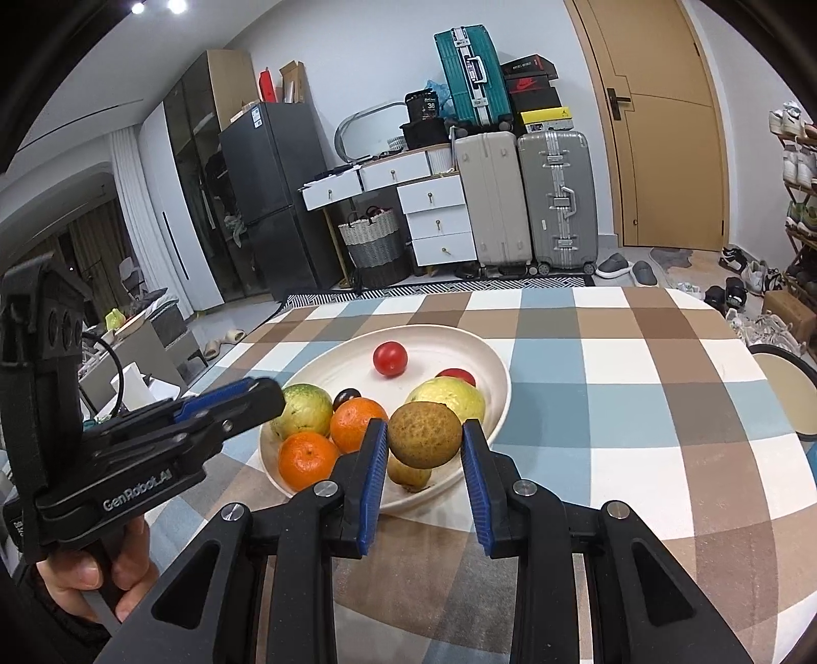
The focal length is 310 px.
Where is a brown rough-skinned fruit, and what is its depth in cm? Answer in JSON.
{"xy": [424, 429], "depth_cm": 11.0}
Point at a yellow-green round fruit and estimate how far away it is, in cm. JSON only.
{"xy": [455, 393], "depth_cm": 17.4}
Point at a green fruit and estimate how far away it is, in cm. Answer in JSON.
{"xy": [307, 411], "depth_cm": 20.3}
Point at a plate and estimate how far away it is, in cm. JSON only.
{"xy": [435, 349], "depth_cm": 28.4}
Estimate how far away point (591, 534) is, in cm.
6.3
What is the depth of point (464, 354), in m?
0.261
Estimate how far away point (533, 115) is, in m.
1.328
